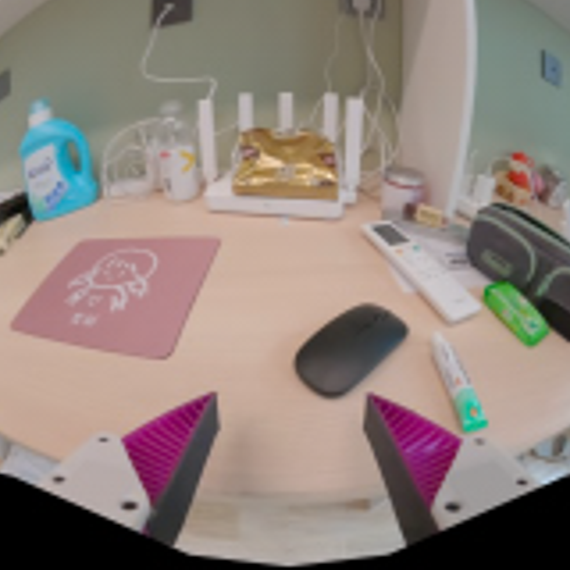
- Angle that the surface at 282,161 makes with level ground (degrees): 58
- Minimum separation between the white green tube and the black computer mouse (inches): 1.0
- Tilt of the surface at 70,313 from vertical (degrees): 90
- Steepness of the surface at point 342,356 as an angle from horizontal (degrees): 11
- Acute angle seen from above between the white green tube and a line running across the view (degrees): 81
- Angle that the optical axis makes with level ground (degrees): 39
